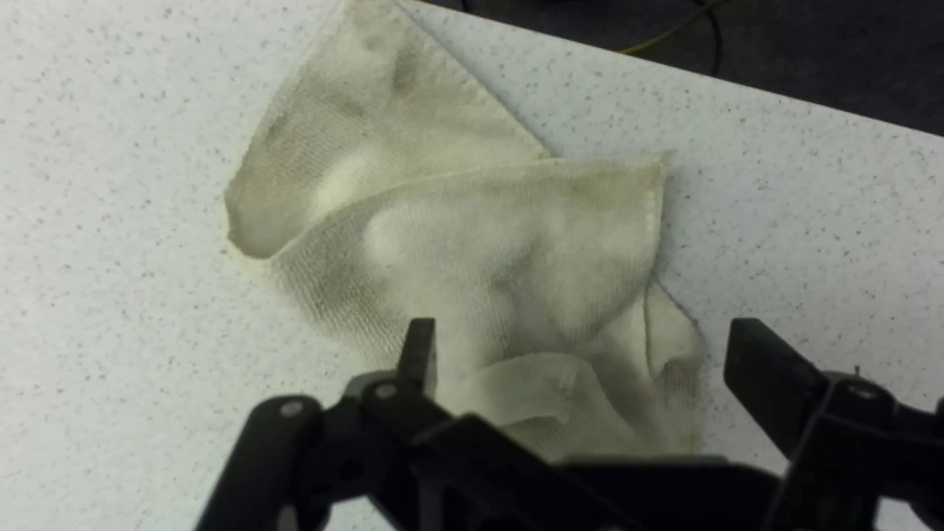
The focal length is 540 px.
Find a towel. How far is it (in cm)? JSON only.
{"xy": [472, 251], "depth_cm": 21.4}
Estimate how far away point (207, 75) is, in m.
0.21
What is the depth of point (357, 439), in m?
0.11
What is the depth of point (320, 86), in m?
0.20
